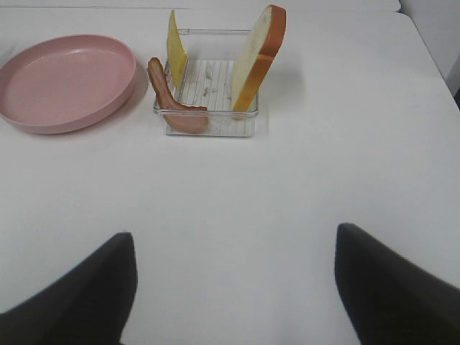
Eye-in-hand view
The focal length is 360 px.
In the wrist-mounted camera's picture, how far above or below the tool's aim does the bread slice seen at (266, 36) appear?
0.057 m up
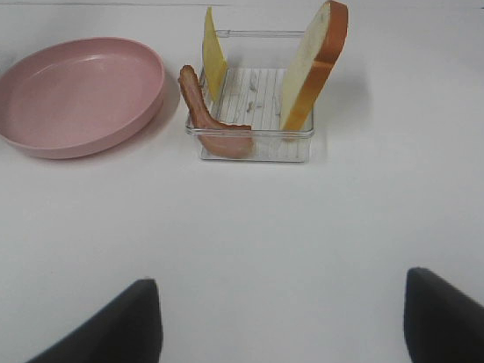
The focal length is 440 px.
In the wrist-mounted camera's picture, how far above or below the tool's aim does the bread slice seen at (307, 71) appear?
0.027 m up
